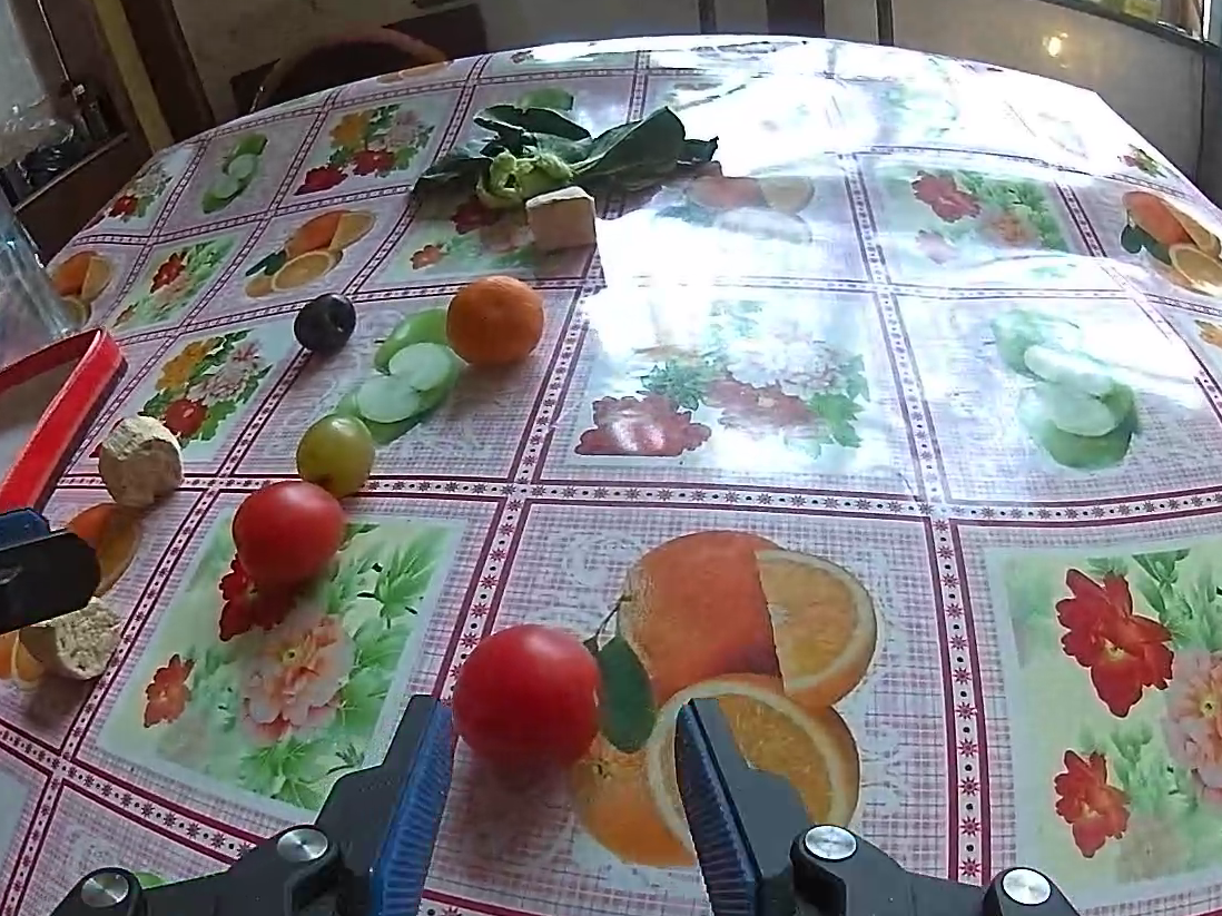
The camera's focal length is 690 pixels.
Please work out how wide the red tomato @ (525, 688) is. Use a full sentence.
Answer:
Measured across, the red tomato @ (525, 688) comes to 3.1 centimetres.
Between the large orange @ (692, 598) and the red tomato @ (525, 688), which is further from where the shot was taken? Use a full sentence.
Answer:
Checking the red tomato @ (525, 688) against the large orange @ (692, 598), the farther from the camera turns out to be the large orange.
